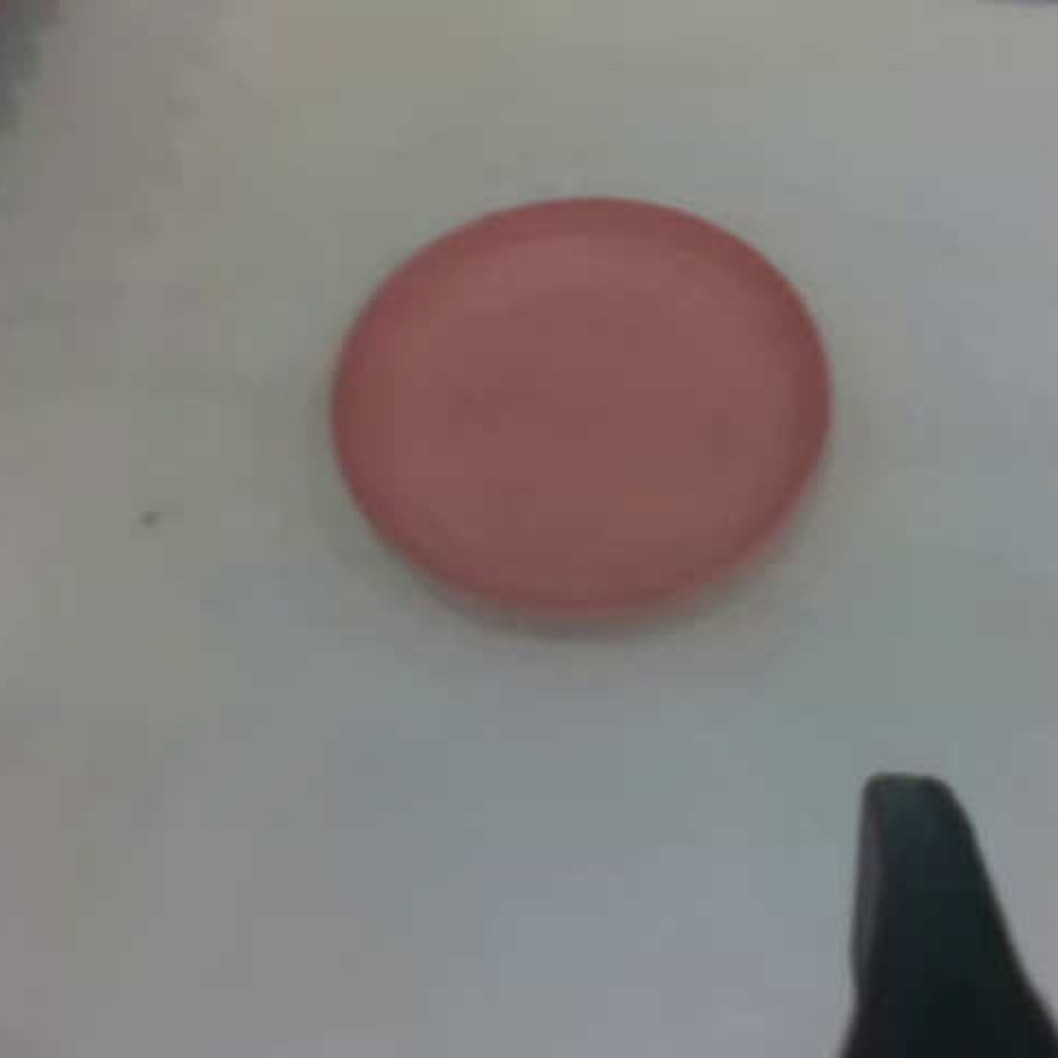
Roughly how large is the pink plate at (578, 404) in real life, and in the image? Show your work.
True size ≈ 20.4 cm
Edge pixels: (331, 409), (829, 409)
Size in the image = 829 - 331 = 498 px
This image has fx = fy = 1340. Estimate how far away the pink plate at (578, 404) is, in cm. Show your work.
Distance = focal length × true size / size in the image = 1340 × 20.4 / 498 = 54.9 cm
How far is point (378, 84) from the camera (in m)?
0.671
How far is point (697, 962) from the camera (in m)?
0.450
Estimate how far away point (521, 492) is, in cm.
54.0
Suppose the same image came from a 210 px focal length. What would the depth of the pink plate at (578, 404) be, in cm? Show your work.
Distance = focal length × true size / size in the image = 210 × 20.4 / 498 = 8.6 cm
